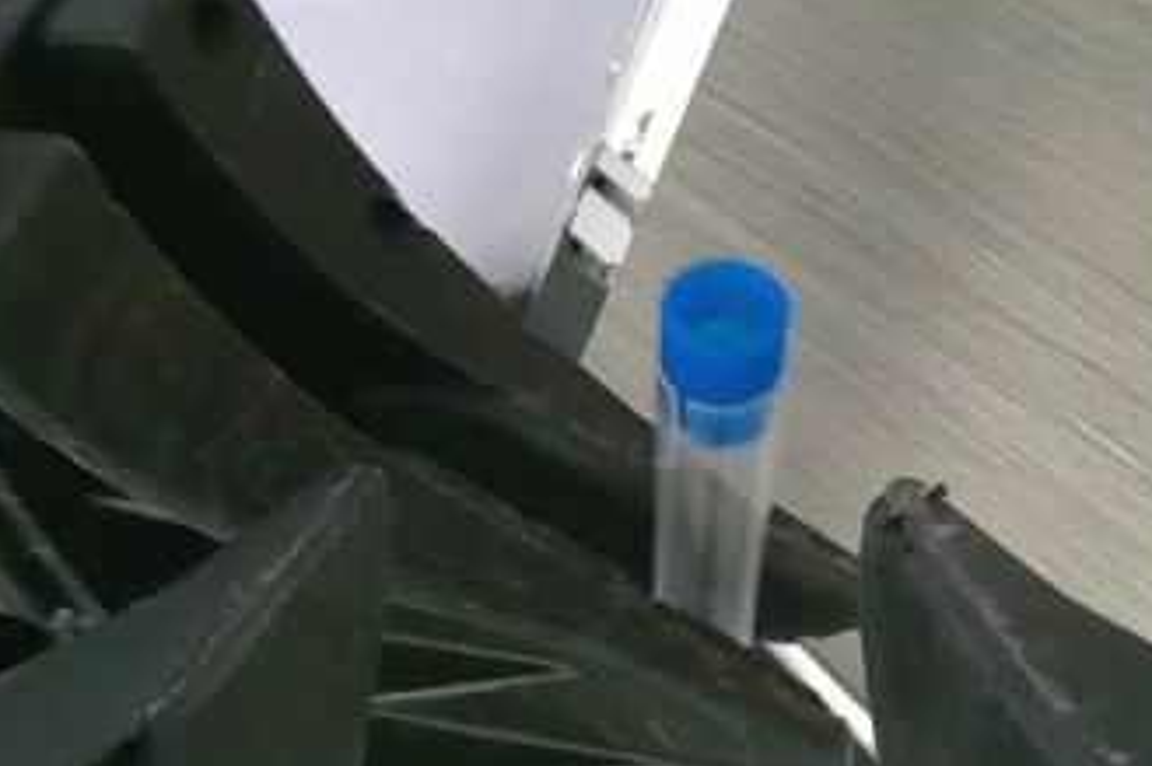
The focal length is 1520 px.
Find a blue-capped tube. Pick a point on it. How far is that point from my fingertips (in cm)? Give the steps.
Where the fingertips would meet: at (612, 504), depth ≈ 14.9 cm
Blue-capped tube: at (730, 309), depth ≈ 14.5 cm
Ahead = object depth − fingertip depth = 14.5 − 14.9 = -0.4 cm
Right of the fingertips ≈ 1.1 cm
Down from the fingertips ≈ -1.9 cm
Distance = √(ahead² + right² + down²) = √((-0.4)² + 1.1² + (-1.9)²) = 2.2 cm
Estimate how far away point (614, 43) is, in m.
0.65
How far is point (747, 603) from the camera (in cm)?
18.1
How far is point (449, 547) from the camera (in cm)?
16.5
